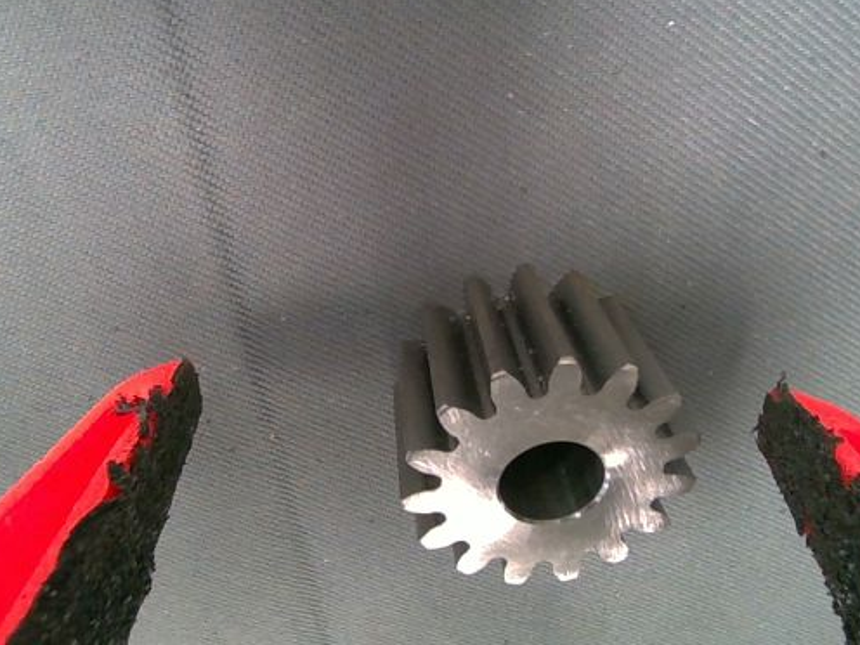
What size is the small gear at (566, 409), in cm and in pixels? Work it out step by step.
Physical span ≈ 3.8 cm
Endpoints: (401, 489), (658, 366)
Apparent span = √((658 - 401)² + (489 - 366)²) = 285 px
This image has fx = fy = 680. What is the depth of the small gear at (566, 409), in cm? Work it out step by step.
Distance = focal length × physical span / apparent span = 680 × 3.8 / 285 = 9.1 cm
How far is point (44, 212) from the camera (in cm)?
9.7
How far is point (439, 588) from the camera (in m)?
0.143
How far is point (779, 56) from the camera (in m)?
0.096
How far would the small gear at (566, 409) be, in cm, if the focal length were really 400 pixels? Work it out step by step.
Distance = focal length × physical span / apparent span = 400 × 3.8 / 285 = 5.3 cm
